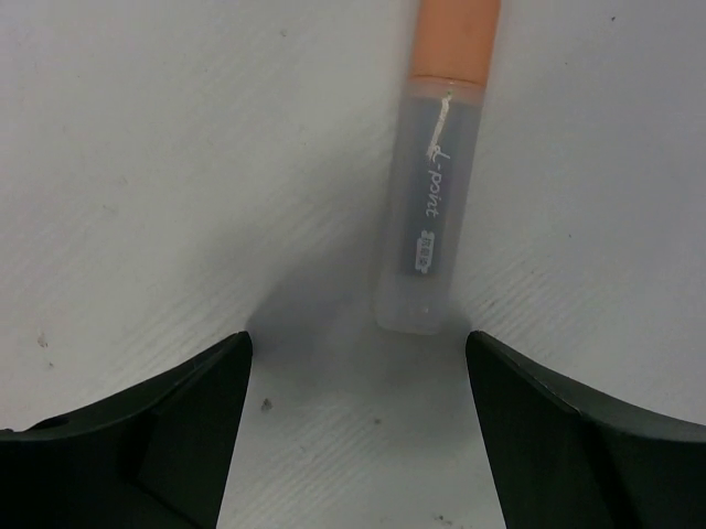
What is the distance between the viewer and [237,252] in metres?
0.149

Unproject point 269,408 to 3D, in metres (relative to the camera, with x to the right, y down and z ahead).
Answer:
(-0.033, 0.049, 0.155)

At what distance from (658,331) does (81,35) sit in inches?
8.74

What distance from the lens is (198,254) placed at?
0.149 metres

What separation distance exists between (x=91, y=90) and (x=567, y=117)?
16.0cm

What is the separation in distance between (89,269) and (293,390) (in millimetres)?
83

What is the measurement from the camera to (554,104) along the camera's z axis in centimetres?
14.4

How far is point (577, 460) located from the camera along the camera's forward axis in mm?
73

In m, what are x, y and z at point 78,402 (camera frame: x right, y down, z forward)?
(-0.102, 0.048, 0.155)

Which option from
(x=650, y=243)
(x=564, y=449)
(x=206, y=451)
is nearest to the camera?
(x=564, y=449)

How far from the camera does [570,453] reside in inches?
2.96

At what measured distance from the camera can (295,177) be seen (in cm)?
14.7

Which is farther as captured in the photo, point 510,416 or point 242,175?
point 242,175

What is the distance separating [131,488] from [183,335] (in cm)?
8.6

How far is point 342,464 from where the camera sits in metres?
0.158

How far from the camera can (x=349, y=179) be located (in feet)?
0.482

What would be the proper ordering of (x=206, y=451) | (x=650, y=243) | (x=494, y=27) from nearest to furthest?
1. (x=206, y=451)
2. (x=494, y=27)
3. (x=650, y=243)

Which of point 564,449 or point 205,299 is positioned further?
point 205,299

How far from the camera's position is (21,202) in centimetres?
14.8

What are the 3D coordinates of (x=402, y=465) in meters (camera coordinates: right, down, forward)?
(0.015, 0.071, 0.158)

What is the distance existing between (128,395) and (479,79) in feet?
0.407

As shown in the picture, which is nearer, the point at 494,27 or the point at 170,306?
the point at 494,27
